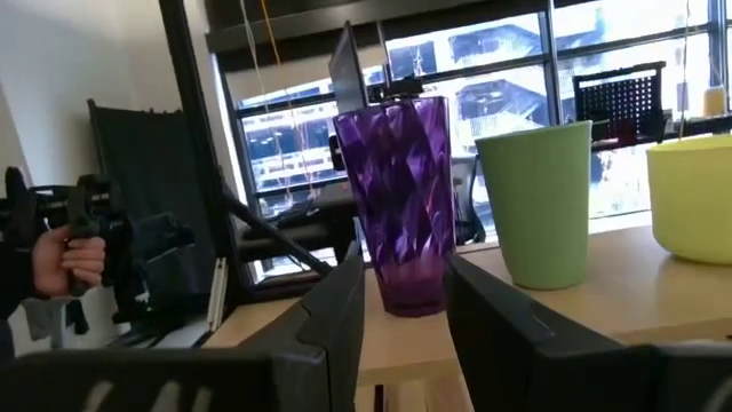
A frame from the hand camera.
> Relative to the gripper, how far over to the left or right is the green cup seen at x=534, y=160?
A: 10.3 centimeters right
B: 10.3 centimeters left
A
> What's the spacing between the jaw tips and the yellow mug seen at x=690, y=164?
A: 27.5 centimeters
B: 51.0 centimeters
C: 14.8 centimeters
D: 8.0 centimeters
A
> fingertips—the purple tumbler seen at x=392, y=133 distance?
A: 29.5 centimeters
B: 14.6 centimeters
B
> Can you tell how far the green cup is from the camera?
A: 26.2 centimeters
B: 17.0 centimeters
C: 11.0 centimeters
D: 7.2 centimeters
A
